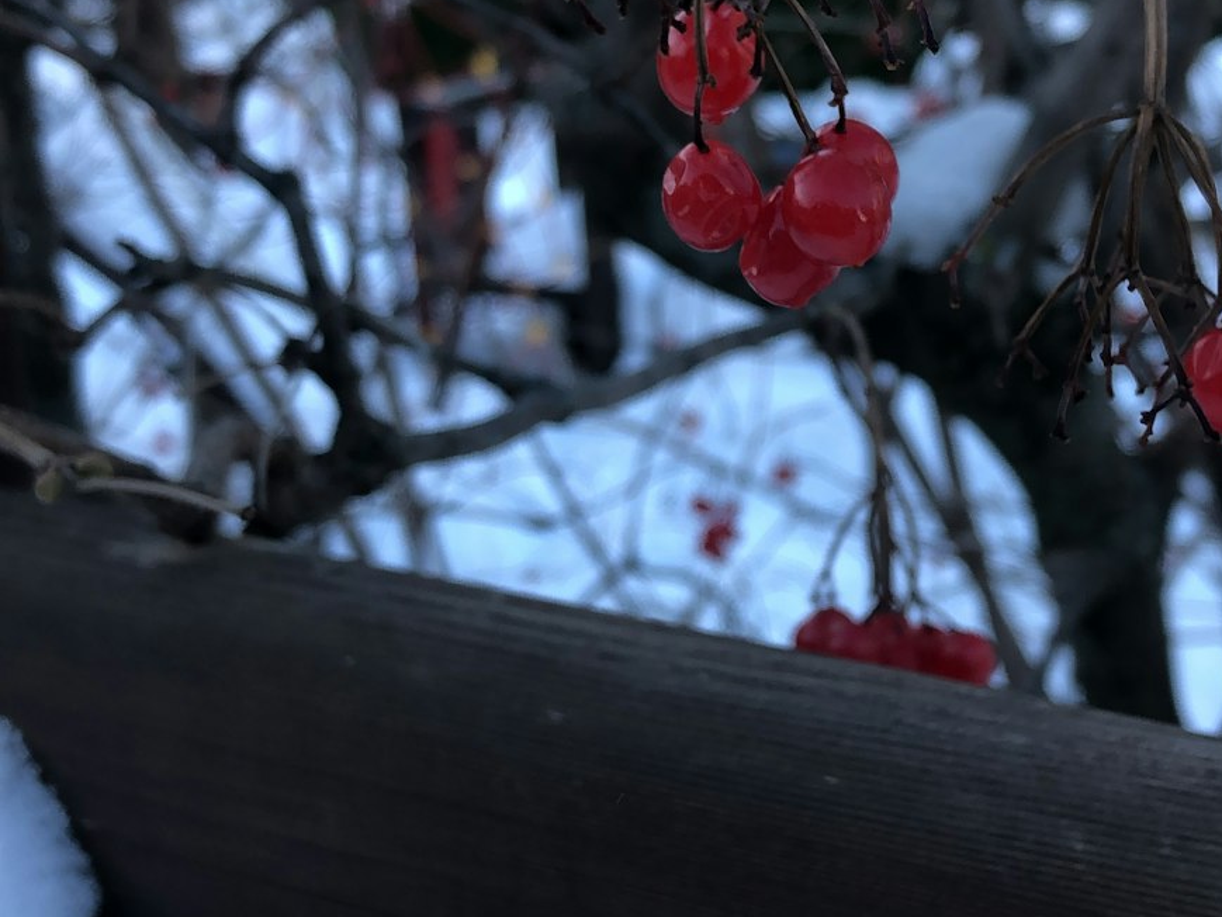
distance camera the cluster of red berries at [734, 197]
231 mm.
Give an estimate of the distance between the surface at [764, 898] and the cluster of red berries at [734, 197].
71 mm.
At what distance from the camera does the surface at [637, 672] appear?
258 mm.
How distant is the surface at [637, 672] from the surface at [73, 744]?
72 mm.
i need the depth for the surface at [616, 670]
259 mm.
Depth of the surface at [73, 744] from the viewer?
282 mm.
